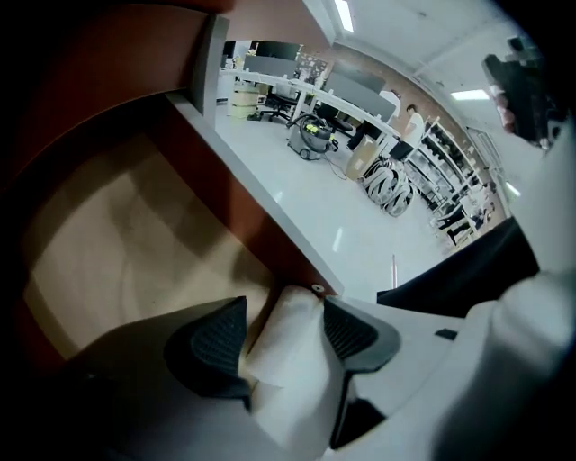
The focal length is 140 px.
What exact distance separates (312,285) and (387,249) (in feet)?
4.484

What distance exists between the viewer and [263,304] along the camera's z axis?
125mm

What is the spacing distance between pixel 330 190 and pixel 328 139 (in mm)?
638

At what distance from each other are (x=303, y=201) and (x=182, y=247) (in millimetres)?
1054

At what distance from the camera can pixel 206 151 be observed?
6.5 cm

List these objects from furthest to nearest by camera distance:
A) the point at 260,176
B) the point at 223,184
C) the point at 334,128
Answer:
1. the point at 334,128
2. the point at 260,176
3. the point at 223,184

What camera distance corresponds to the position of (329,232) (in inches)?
38.93

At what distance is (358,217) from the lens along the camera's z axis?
1.220 m

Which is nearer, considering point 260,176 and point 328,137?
point 260,176

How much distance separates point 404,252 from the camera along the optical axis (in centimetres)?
119.7

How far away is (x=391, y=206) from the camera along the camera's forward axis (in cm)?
141.8

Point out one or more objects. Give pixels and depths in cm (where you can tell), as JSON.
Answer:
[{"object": "matte tan floor", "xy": [118, 244]}, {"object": "reddish-brown side wall", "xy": [244, 212], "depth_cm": 9.0}]

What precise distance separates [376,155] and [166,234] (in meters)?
2.032

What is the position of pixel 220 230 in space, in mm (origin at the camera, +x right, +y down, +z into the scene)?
(-59, -2, 112)

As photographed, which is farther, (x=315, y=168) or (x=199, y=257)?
(x=315, y=168)

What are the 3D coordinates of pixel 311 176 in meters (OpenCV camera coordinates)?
(0.254, -0.570, 1.334)

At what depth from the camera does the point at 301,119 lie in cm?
128.6

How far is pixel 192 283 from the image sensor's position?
0.090m
